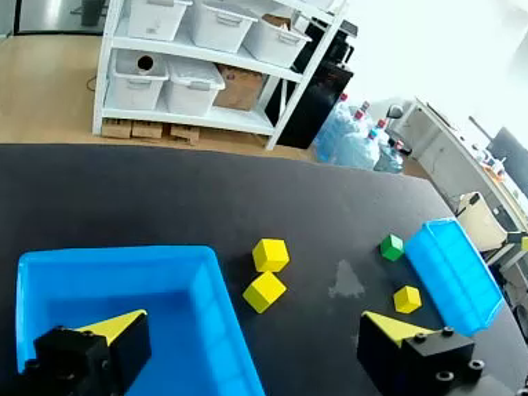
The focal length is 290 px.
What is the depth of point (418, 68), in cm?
240.5
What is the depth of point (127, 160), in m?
0.378
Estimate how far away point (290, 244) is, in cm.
39.5
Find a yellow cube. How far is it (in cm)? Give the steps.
Location: (265, 287)
Edges: (250, 304), (276, 279)
Size in the image = sqrt((276 - 250)^2 + (304 - 279)^2) = 36 px
Physical size: about 3.9 cm
Distance = focal length * physical size / size in the image = 290 * 3.9 / 36 = 31.4 cm
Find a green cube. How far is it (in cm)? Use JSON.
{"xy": [392, 246], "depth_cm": 44.5}
